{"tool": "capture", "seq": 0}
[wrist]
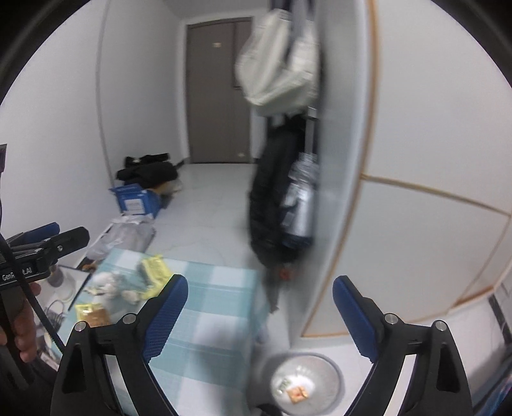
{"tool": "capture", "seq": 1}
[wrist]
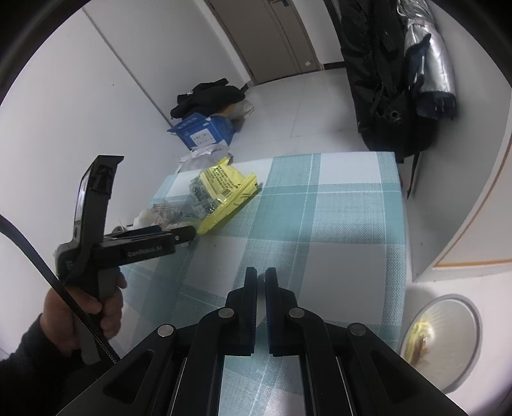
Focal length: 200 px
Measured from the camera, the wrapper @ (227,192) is 0.24m away.
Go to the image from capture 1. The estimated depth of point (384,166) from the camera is 0.19m.
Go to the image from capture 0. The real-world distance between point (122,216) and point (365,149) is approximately 1.58m.
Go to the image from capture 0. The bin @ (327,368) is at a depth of 0.42m.
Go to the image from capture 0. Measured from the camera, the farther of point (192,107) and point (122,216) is point (192,107).
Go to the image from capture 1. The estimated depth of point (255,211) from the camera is 0.24m.
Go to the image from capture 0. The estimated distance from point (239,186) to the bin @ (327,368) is 1.68m.
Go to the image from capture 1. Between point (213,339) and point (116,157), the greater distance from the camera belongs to point (116,157).
